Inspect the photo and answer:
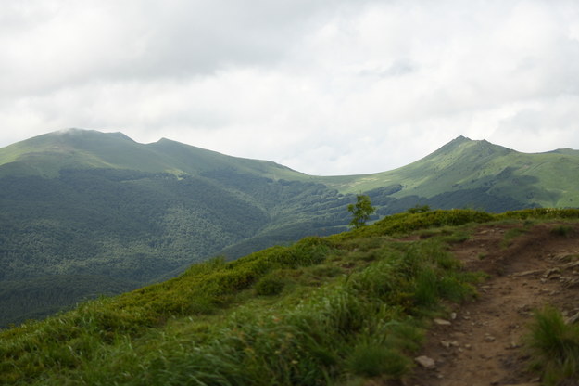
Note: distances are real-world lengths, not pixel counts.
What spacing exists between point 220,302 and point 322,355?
704cm

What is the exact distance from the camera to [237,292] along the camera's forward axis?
13336 millimetres

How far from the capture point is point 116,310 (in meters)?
12.3

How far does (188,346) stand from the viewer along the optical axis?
672cm

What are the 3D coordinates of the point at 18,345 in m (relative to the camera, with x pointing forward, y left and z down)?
(10.13, 7.43, 4.17)

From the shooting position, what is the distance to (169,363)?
20.0ft

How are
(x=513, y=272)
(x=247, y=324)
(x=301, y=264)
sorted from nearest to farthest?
(x=247, y=324) < (x=513, y=272) < (x=301, y=264)

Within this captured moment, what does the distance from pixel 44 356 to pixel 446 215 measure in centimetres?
1850

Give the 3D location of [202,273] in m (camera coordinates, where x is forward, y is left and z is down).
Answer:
(17.97, 4.23, 3.89)

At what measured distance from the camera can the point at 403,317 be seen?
7680 millimetres

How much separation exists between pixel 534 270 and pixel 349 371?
7.90 m

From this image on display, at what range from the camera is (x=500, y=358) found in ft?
20.5

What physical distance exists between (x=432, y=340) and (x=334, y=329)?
199cm

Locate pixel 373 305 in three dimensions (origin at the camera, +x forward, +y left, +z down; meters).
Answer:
(7.91, -1.80, 2.41)

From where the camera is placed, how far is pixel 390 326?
7207 millimetres

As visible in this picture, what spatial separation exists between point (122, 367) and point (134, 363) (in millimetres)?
214

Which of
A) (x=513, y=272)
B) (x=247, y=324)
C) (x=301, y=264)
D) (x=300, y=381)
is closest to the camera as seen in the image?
(x=300, y=381)

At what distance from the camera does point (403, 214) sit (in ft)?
77.9

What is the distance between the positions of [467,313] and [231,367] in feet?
18.4

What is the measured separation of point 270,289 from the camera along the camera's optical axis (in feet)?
40.9

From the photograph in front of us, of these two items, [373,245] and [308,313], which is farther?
[373,245]

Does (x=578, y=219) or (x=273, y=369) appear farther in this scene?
(x=578, y=219)

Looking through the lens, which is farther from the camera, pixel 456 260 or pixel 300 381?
pixel 456 260
